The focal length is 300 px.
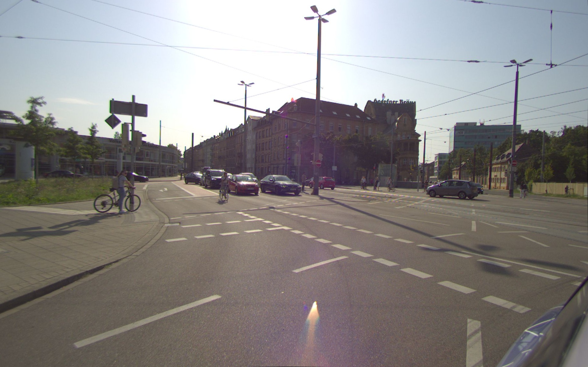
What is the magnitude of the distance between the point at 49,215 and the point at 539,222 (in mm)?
17590

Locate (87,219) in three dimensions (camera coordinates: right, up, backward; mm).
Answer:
(-6417, -1204, -9607)

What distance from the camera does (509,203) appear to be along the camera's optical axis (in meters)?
21.4

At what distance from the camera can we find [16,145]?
94.3 ft

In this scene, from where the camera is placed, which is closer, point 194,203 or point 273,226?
point 273,226

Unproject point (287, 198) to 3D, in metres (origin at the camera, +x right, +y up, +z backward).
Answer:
(-0.15, -1.15, -19.69)

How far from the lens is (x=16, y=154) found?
1130 inches

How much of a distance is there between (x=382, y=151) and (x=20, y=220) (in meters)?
63.0

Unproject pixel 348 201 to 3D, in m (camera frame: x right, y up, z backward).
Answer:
(3.44, -1.22, -17.77)

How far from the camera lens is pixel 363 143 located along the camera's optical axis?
216 ft

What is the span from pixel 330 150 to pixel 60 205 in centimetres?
5212

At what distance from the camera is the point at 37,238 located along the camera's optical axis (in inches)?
268

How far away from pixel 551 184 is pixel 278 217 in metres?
70.3

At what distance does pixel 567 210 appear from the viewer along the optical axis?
54.9 feet

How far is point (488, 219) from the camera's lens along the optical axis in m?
12.2

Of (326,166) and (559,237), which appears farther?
(326,166)

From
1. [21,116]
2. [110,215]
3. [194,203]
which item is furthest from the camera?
[21,116]

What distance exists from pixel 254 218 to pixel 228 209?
3.05m

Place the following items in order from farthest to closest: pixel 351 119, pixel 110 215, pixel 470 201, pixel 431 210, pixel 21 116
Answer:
pixel 351 119 > pixel 470 201 > pixel 21 116 > pixel 431 210 > pixel 110 215

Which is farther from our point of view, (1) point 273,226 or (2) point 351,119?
(2) point 351,119

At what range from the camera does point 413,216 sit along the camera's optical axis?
12.1m

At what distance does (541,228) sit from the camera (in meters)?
10.1

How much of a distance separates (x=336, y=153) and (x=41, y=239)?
2278 inches
